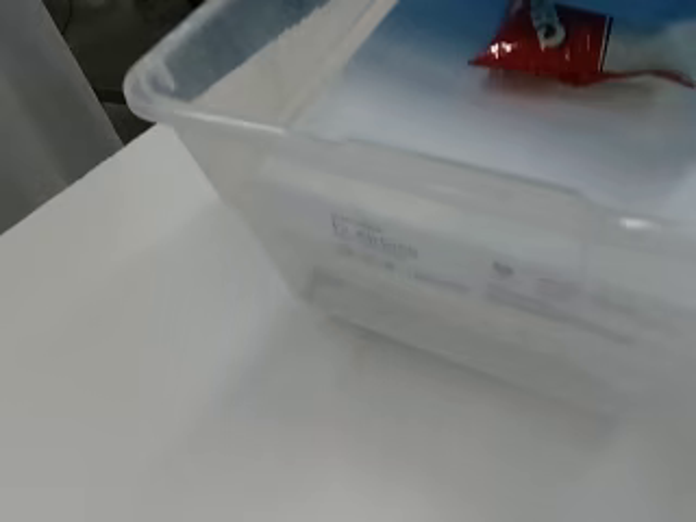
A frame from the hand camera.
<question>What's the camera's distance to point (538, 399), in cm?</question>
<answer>Approximately 36.1 centimetres.</answer>
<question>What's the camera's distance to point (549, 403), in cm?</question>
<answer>The depth is 36.0 centimetres.</answer>
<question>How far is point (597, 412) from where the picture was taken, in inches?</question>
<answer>Looks like 13.9 inches.</answer>
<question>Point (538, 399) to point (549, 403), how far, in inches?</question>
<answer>About 0.2 inches, straight-line.</answer>
